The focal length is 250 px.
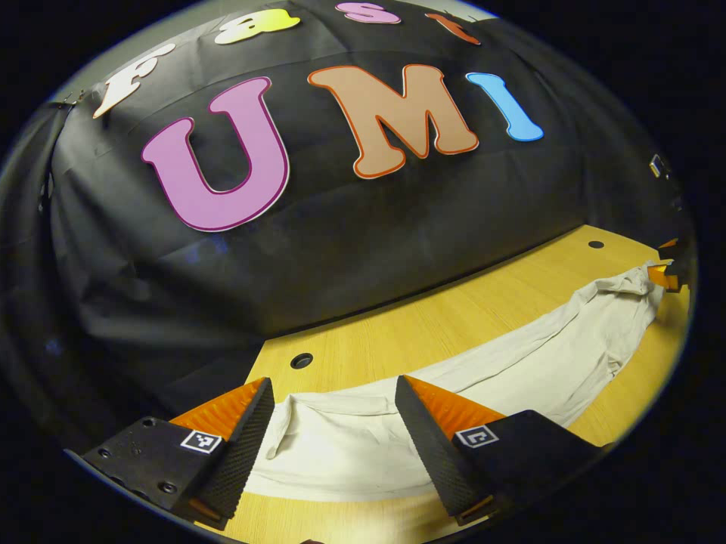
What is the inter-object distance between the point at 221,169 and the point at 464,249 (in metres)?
0.552

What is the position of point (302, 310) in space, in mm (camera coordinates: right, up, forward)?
(-137, -101, 528)

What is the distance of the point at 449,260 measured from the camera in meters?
0.541

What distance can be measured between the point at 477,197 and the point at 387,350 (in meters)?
0.426

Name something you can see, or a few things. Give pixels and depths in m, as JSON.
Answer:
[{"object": "wooden table", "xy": [455, 317], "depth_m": 0.446}]

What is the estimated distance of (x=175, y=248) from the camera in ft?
1.242

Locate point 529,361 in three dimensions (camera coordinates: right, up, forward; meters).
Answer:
(0.240, -0.137, 0.258)

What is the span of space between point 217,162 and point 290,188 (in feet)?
0.515

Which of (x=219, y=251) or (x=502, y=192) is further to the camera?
(x=502, y=192)

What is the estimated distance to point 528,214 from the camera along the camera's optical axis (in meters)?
0.513

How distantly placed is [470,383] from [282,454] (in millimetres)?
282

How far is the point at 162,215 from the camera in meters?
0.347

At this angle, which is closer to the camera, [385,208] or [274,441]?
[274,441]

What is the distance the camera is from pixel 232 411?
0.085 m

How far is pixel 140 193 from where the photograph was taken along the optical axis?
30.9 centimetres

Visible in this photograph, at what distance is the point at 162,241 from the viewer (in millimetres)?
364

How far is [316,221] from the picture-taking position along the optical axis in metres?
0.446

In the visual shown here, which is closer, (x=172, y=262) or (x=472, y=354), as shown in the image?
(x=472, y=354)
